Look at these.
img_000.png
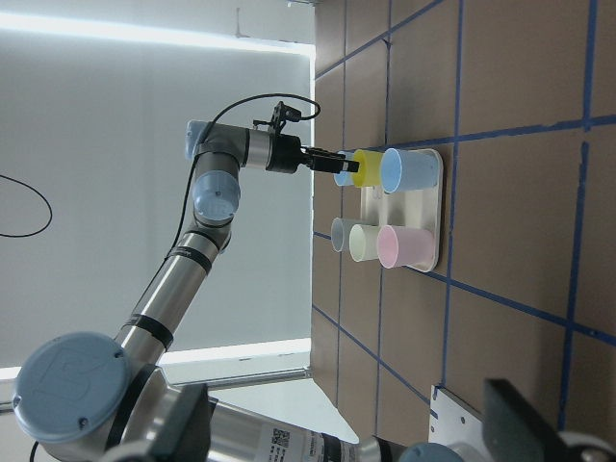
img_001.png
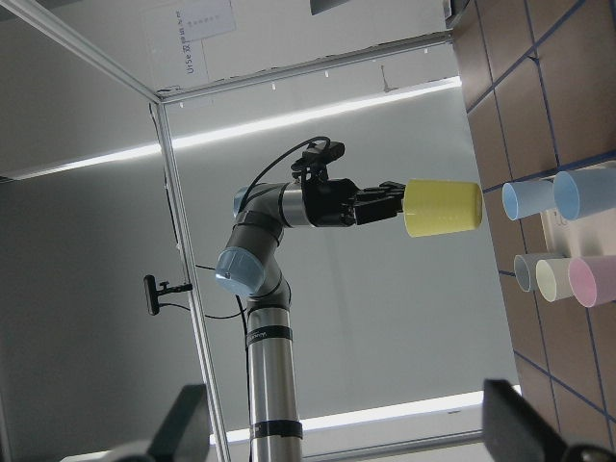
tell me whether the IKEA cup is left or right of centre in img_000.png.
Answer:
Right
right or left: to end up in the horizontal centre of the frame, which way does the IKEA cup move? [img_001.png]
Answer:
Left
